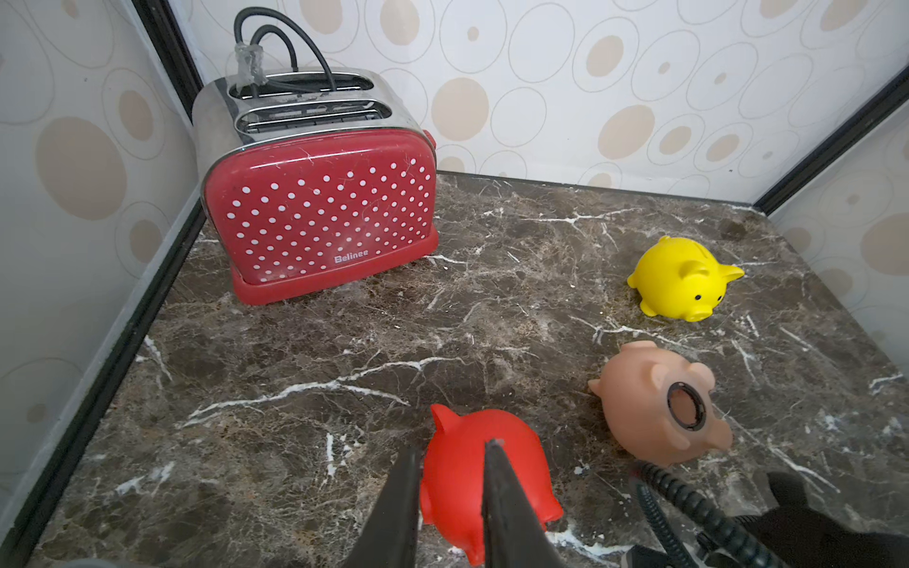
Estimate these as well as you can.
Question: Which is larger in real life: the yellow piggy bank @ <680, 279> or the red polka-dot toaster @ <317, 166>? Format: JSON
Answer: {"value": "red polka-dot toaster"}

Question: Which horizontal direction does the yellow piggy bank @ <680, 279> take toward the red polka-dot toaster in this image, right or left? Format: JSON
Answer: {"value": "left"}

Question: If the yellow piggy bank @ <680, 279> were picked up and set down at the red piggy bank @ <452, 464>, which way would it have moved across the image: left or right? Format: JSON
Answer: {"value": "left"}

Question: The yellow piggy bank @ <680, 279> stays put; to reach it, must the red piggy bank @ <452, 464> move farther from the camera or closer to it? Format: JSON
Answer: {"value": "farther"}

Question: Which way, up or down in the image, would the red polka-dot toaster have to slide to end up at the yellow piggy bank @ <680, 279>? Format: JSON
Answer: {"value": "down"}

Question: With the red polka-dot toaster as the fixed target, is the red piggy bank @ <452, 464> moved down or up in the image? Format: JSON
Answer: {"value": "up"}

